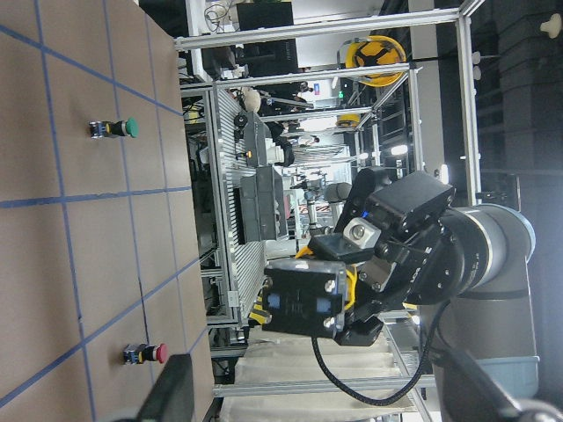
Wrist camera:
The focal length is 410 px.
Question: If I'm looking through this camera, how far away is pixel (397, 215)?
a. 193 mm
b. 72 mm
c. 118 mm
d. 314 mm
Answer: d

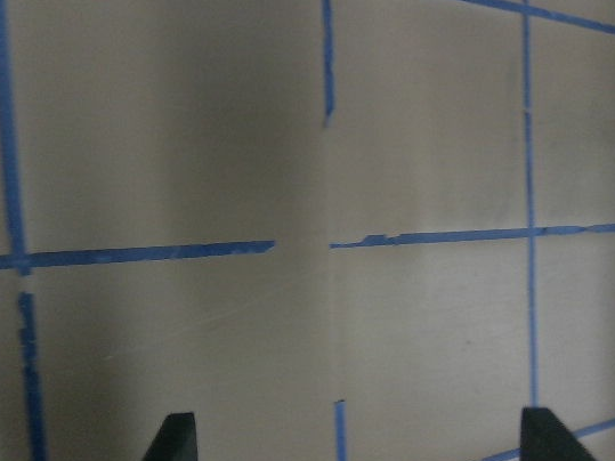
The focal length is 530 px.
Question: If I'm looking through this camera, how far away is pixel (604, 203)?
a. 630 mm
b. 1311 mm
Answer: a

